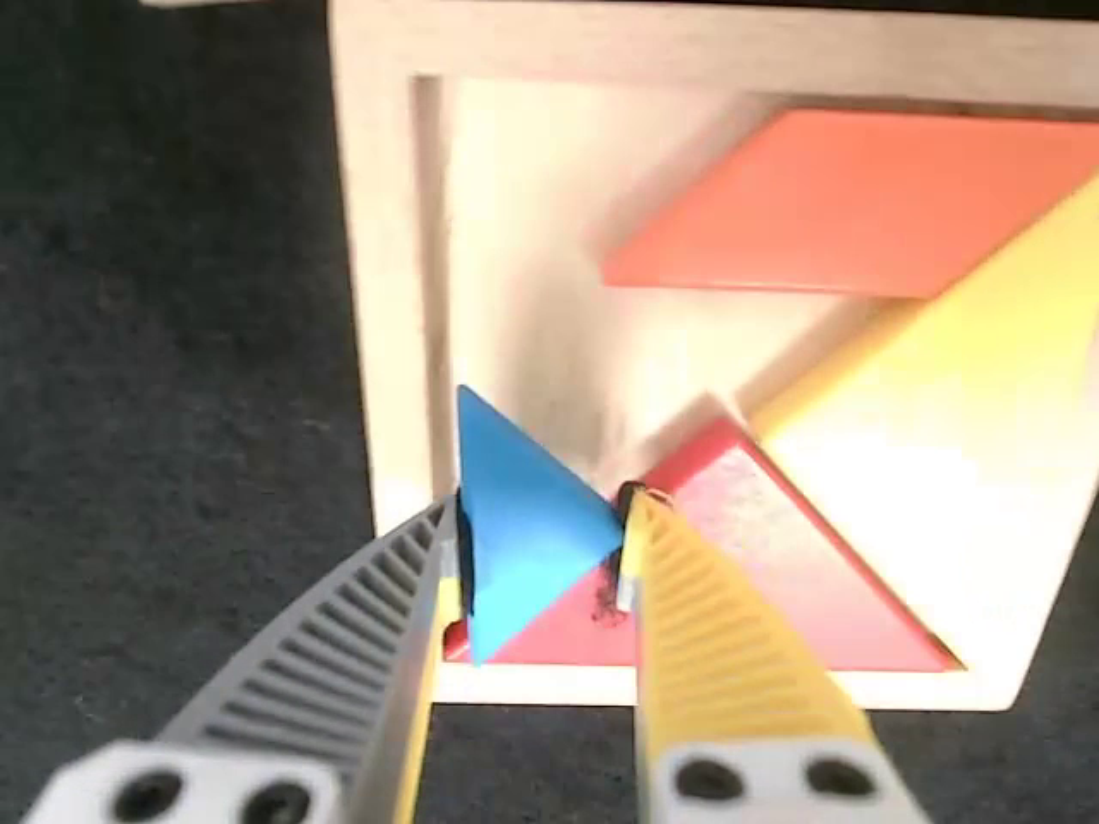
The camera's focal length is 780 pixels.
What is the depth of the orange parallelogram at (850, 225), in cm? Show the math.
Physical size ≈ 2.5 cm
Edge pixels: (848, 292), (854, 110)
Apparent size = sqrt((854 - 848)^2 + (292 - 110)^2) = 182 px
Depth = focal length * physical size / apparent size = 780 * 2.5 / 182 = 10.7 cm
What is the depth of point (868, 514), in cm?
13.4
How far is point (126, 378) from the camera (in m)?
0.13
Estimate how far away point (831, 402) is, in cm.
12.4
